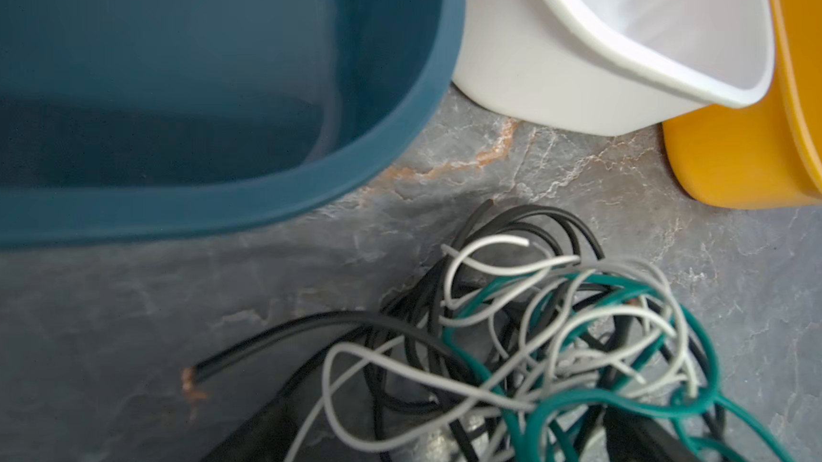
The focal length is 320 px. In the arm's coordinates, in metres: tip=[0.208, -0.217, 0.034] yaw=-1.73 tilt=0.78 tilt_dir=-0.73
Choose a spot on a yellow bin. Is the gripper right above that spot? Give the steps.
Yellow bin: pixel (795, 150)
Going straight down, the gripper lands at: (405, 397)
Offset right in the image ≈ 0.174 m
Offset up in the image ≈ 0.098 m
Image right, in the arm's axes = (cos(yaw), sin(yaw)) = (cos(-1.73), sin(-1.73)) = (-0.159, -0.987)
Image up, in the arm's axes = (-sin(yaw), cos(yaw)) = (0.987, -0.159)
Move = offset right × image right + offset up × image up = 0.174 × (-0.159, -0.987) + 0.098 × (0.987, -0.159) = (0.069, -0.187) m
Goal = tip + move = (0.208, -0.217) + (0.069, -0.187) = (0.277, -0.404) m
Distance to move = √(0.069² + (-0.187)²) = 0.199 m
Lined up (within 0.02 m)? 0.199 ≥ 0.02, so no
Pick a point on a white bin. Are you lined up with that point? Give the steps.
White bin: pixel (608, 43)
Going straight down, the gripper lands at: (405, 397)
Offset right in the image ≈ 0.032 m
Offset up in the image ≈ 0.098 m
Image right, in the arm's axes = (cos(yaw), sin(yaw)) = (cos(-1.73), sin(-1.73)) = (-0.159, -0.987)
Image up, in the arm's axes = (-sin(yaw), cos(yaw)) = (0.987, -0.159)
Move = offset right × image right + offset up × image up = 0.032 × (-0.159, -0.987) + 0.098 × (0.987, -0.159) = (0.092, -0.047) m
Goal = tip + move = (0.208, -0.217) + (0.092, -0.047) = (0.300, -0.264) m
Distance to move = √(0.092² + (-0.047)²) = 0.103 m
Lined up (within 0.02 m)? 0.103 ≥ 0.02, so no
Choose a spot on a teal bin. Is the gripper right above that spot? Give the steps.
Teal bin: pixel (198, 92)
Going straight down, the gripper lands at: (405, 397)
Offset right in the image ≈ -0.068 m
Offset up in the image ≈ 0.091 m
Image right, in the arm's axes = (cos(yaw), sin(yaw)) = (cos(-1.73), sin(-1.73)) = (-0.159, -0.987)
Image up, in the arm's axes = (-sin(yaw), cos(yaw)) = (0.987, -0.159)
Move = offset right × image right + offset up × image up = -0.068 × (-0.159, -0.987) + 0.091 × (0.987, -0.159) = (0.101, 0.053) m
Goal = tip + move = (0.208, -0.217) + (0.101, 0.053) = (0.309, -0.164) m
Distance to move = √(0.101² + 0.053²) = 0.114 m
Lined up (within 0.02 m)? 0.114 ≥ 0.02, so no
